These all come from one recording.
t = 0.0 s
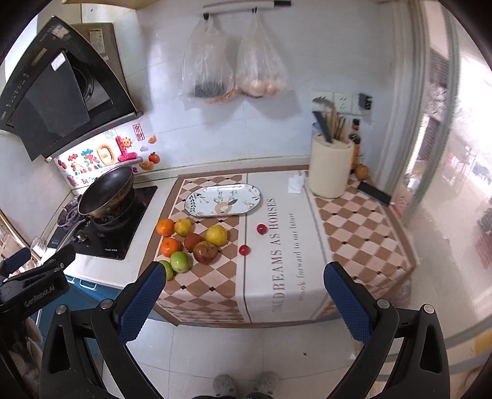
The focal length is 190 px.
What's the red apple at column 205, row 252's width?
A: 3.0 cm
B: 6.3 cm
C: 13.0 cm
B
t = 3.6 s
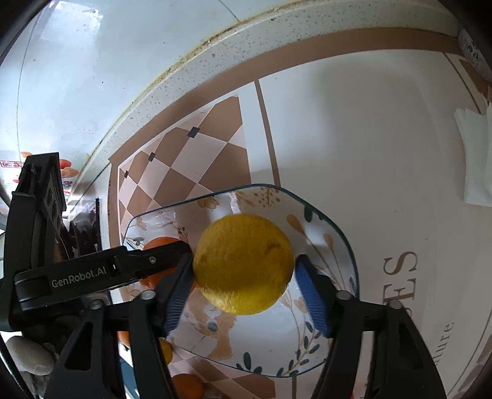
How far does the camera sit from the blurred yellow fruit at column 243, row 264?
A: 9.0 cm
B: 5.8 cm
A
